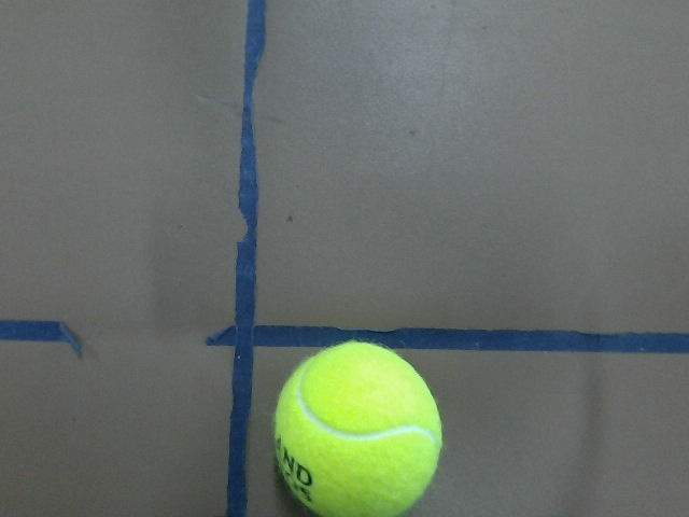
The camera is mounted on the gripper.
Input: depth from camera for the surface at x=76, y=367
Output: ~245 millimeters.
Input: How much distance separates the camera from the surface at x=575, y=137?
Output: ~248 millimeters.
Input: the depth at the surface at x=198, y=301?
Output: ~246 millimeters.
